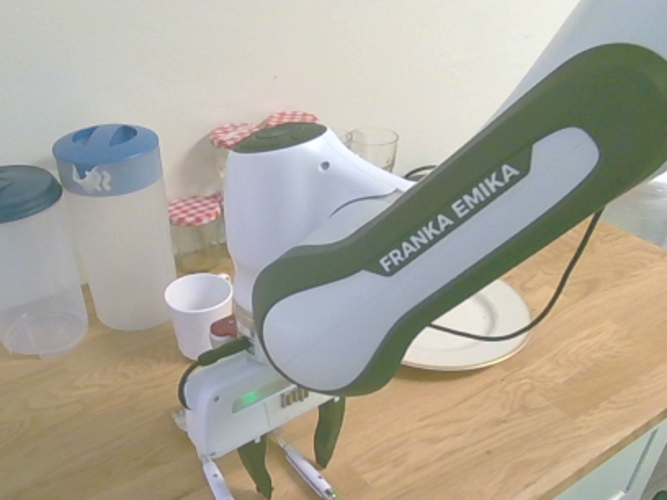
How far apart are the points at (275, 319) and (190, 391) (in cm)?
16.5
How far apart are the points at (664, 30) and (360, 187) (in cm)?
20.1
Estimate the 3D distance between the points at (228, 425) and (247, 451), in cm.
5.2
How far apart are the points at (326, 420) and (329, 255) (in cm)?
31.0
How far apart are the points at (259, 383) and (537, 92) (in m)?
0.321
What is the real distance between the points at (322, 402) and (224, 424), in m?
0.127
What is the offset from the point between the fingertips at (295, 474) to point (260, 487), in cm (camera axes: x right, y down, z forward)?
-3.2, 0.3, -4.2
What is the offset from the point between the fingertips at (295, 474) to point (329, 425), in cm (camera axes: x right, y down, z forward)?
3.4, -5.3, -2.1
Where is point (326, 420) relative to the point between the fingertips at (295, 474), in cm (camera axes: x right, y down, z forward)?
3.1, -5.7, -1.9
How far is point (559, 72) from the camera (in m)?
0.277
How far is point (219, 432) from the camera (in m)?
0.530
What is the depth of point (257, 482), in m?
0.603
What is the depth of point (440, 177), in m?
0.307
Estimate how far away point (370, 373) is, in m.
0.366
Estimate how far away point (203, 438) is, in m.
0.523
